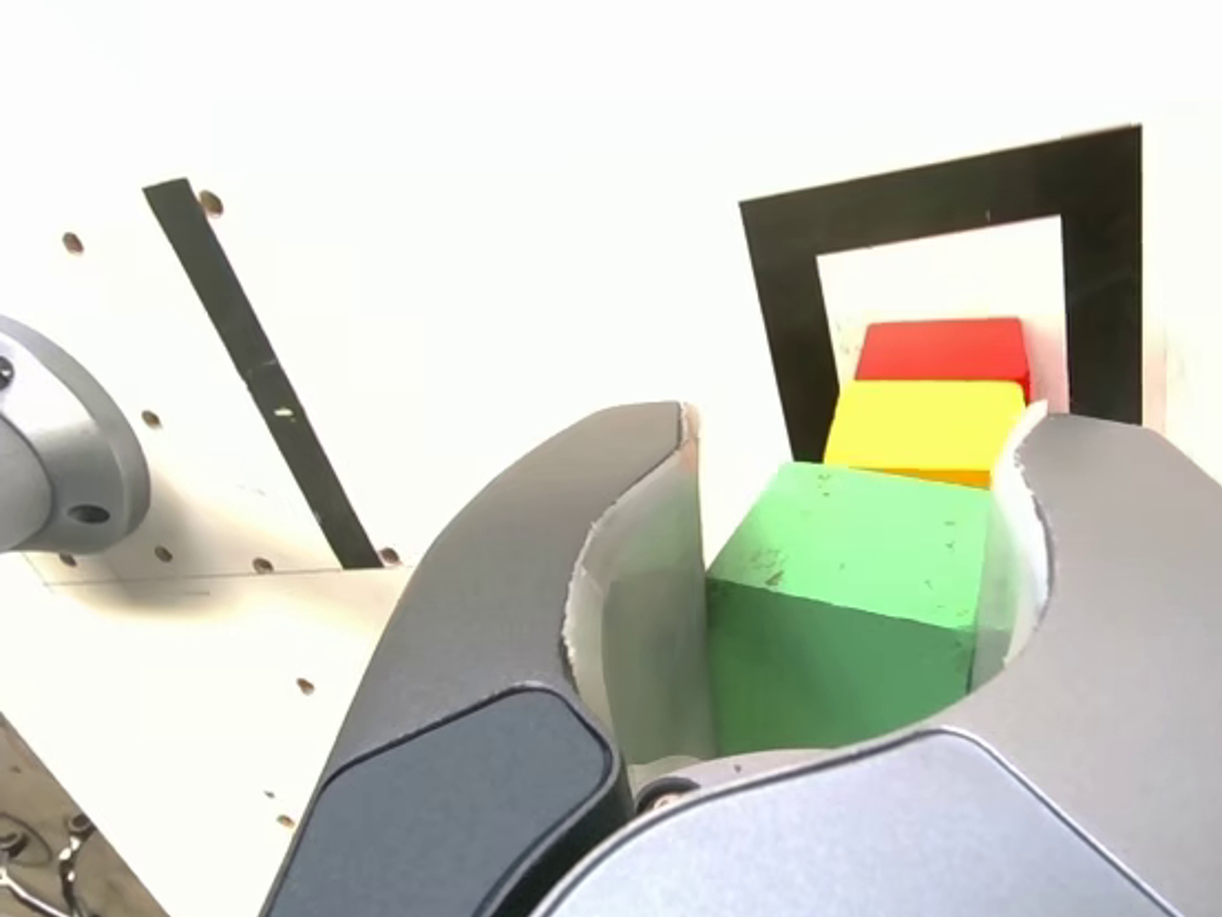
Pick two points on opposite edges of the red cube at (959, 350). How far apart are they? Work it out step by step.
Physical span ~ 4.2 cm
Edges: (864, 339), (1028, 358)
Span in the image = sqrt((1028 - 864)**2 + (358 - 339)**2) = 165 px
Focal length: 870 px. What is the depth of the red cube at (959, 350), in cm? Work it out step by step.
Depth = focal length * physical span / span in the image = 870 * 4.2 / 165 = 22.1 cm
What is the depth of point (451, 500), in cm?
30.9
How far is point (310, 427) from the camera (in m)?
0.308
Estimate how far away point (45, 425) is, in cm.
31.6
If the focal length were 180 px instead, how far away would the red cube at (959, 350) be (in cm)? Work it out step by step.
Depth = focal length * physical span / span in the image = 180 * 4.2 / 165 = 4.6 cm
